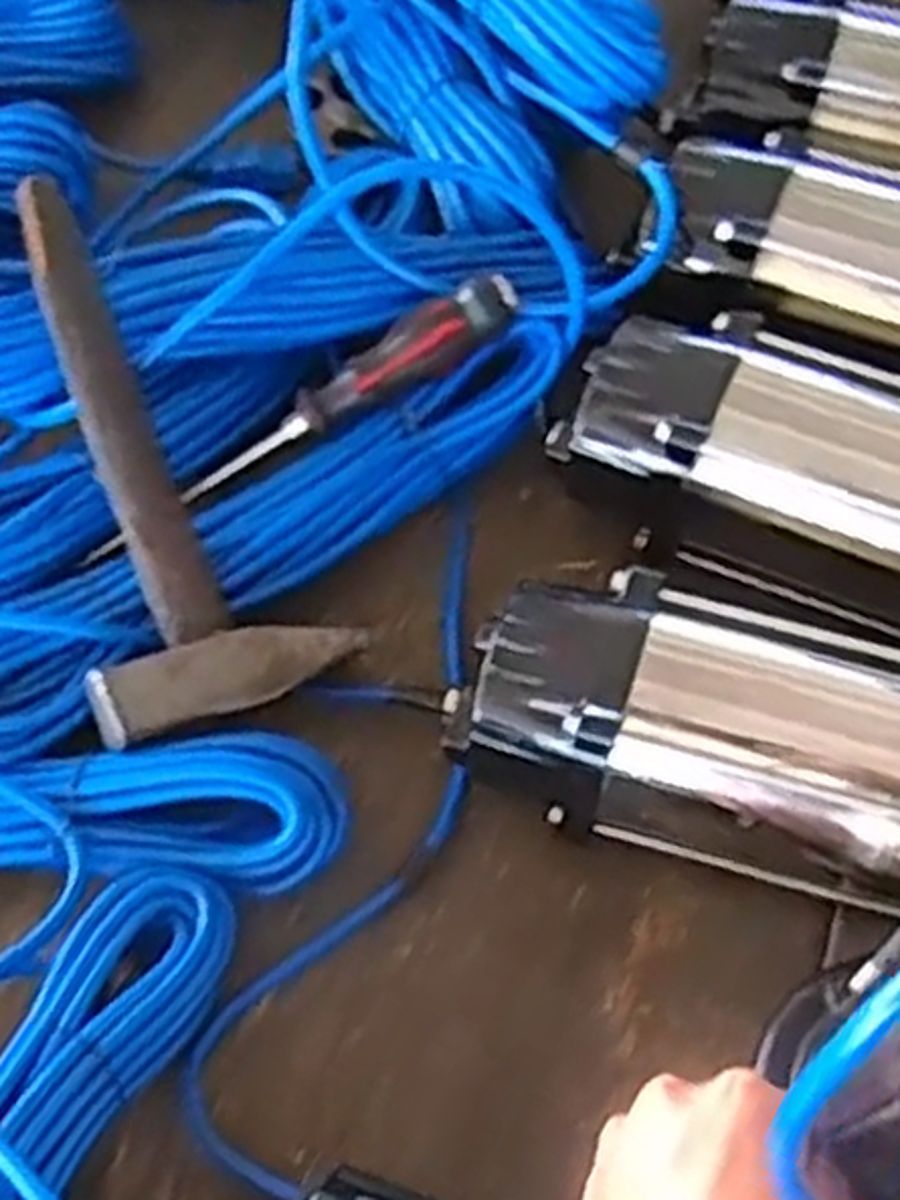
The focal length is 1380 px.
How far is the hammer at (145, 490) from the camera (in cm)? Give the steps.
Edge pixels: (19, 185), (345, 659)
True span across the view ≈ 24.8 cm
Span in the image = √((345 - 19)² + (659 - 185)²) = 575 px
Distance from the camera = focal length · true span / span in the image = 1380 · 24.8 / 575 = 59.5 cm
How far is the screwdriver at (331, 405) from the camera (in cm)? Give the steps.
Edge pixels: (188, 507), (508, 280)
True span across the view ≈ 18.1 cm
Span in the image = √((508 - 188)² + (507 - 280)²) = 392 px
Distance from the camera = focal length · true span / span in the image = 1380 · 18.1 / 392 = 63.7 cm
